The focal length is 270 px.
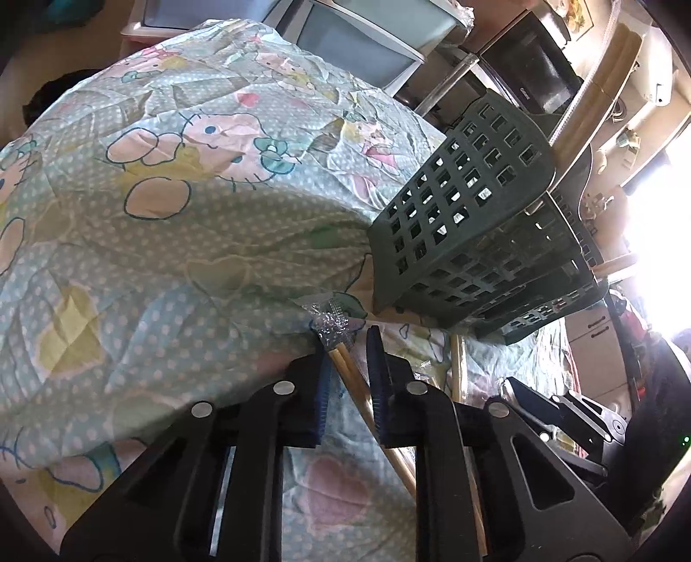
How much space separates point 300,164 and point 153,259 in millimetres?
117

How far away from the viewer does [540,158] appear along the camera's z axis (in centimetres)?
7.2

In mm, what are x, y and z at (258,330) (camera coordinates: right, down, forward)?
(-34, 22, 100)

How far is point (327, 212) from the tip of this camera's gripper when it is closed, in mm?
78

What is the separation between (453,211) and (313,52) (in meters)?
0.577

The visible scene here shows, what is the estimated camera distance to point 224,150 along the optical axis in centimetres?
13.7

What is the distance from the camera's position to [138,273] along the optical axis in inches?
3.20

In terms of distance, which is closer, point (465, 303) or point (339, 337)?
point (339, 337)

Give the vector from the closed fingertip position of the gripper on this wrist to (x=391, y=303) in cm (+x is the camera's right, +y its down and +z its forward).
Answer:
(2.4, -2.1, 0.3)

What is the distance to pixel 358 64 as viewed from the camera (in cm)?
47.3

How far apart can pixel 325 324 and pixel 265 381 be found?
0.125ft

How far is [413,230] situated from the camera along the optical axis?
0.451 feet

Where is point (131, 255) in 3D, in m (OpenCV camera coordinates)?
(-0.086, -0.008, 0.082)

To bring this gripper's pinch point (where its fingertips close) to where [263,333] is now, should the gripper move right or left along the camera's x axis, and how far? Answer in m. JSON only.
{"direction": "left", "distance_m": 0.032}

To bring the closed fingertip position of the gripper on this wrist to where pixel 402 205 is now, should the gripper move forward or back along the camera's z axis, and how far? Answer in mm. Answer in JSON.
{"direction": "forward", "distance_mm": 20}

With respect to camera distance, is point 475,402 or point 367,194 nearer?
point 475,402

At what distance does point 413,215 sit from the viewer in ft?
0.455

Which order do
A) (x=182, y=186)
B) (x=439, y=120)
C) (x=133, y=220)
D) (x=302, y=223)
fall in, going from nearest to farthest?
(x=133, y=220) → (x=182, y=186) → (x=302, y=223) → (x=439, y=120)

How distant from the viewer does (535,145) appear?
0.073 metres

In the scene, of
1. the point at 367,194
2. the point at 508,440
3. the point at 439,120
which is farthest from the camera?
the point at 439,120

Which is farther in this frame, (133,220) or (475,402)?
(475,402)

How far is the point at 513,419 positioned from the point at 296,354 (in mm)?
83

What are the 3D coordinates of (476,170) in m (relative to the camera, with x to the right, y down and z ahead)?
(0.060, -0.048, 0.104)

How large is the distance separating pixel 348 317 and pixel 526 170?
0.102 metres

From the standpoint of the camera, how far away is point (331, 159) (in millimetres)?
192

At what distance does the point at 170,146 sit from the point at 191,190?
0.130 ft

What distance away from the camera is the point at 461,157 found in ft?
0.376
